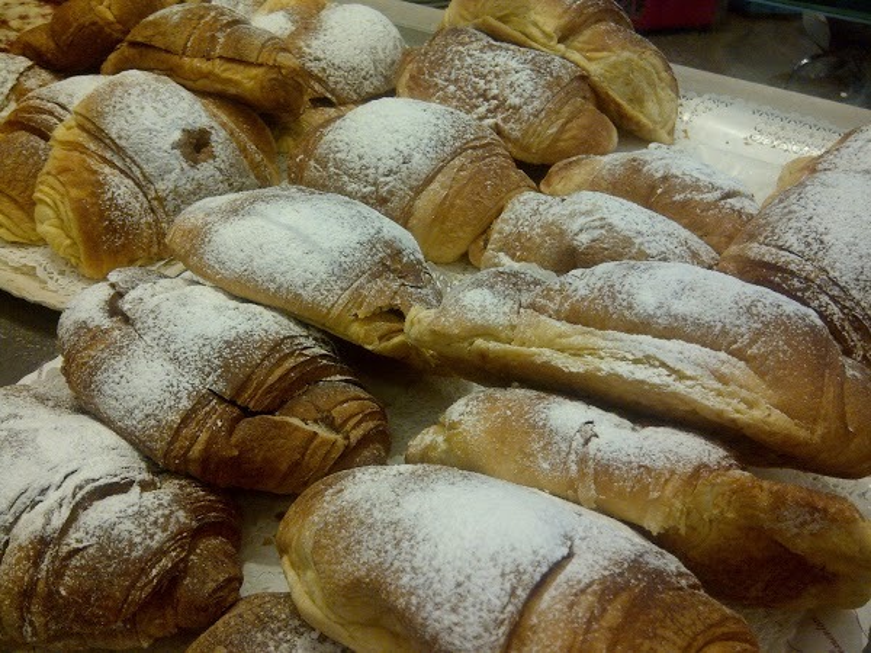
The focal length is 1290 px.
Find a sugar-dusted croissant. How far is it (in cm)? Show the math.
Position in the image: (215, 385)
Opposite edges: (61, 321), (386, 454)
Span in pixels = sqrt((386 - 61)**2 + (454 - 321)**2) = 351 px
True span ~ 12.5 cm
Distance = focal length * true span / span in pixels = 1290 * 12.5 / 351 = 45.9 cm
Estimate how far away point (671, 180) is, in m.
0.554
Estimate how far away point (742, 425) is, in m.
0.409
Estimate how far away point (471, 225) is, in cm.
56.7
